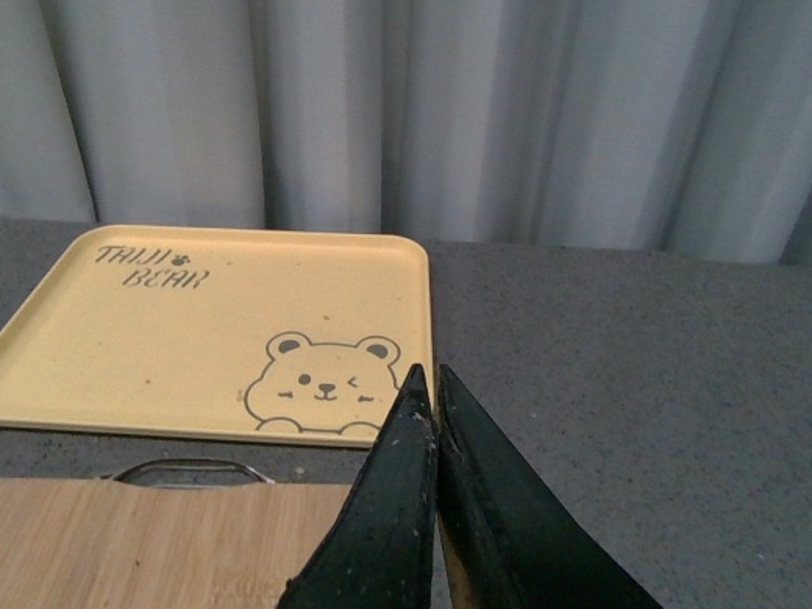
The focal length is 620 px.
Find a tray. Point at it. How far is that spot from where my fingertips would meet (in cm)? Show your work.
Where the fingertips would meet: pixel (411, 381), depth: about 10.0 cm
Tray: pixel (214, 334), depth: about 46.7 cm
Forward = object depth - fingertip depth = 46.7 - 10.0 = 36.7 cm
Right of the fingertips: about -11.9 cm
Down from the fingertips: about 4.7 cm
Straight-line distance = sqrt(forward^2 + right^2 + down^2) = sqrt(36.7^2 + (-11.9)^2 + 4.7^2) = 38.9 cm
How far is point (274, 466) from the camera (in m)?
0.37
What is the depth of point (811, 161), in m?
0.51
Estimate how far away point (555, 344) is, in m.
0.47
